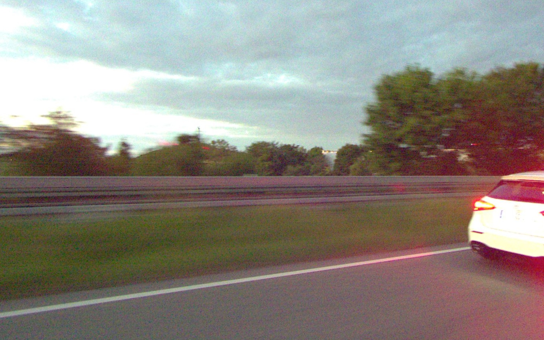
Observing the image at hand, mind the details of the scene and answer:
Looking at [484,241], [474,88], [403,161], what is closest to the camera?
[484,241]

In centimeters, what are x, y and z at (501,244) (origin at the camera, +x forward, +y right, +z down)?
(414, 253, 79)

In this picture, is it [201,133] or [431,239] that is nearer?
[431,239]

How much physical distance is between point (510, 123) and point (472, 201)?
31.8 meters

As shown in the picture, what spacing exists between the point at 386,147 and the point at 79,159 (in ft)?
65.8

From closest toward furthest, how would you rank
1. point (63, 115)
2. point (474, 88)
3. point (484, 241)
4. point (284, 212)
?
point (484, 241)
point (284, 212)
point (63, 115)
point (474, 88)

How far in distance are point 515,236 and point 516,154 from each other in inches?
1349

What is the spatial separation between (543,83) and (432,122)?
43.3 ft

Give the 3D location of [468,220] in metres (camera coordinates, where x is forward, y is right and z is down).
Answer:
(4.51, 2.36, 0.58)

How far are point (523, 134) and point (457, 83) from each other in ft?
30.0

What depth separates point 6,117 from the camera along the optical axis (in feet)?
58.3

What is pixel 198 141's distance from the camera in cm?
4176

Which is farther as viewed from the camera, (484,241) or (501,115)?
(501,115)

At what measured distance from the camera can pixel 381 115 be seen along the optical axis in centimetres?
2859

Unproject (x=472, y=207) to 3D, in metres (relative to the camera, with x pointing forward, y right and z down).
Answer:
(4.49, 2.39, 0.43)

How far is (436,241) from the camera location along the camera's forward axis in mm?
4766

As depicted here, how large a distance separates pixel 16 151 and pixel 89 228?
556 inches

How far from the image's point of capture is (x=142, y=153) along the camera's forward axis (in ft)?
112

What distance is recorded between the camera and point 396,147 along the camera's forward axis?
1145 inches

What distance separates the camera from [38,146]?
59.5ft

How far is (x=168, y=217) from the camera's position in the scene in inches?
280

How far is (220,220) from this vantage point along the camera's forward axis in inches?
299

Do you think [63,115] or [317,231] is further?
[63,115]
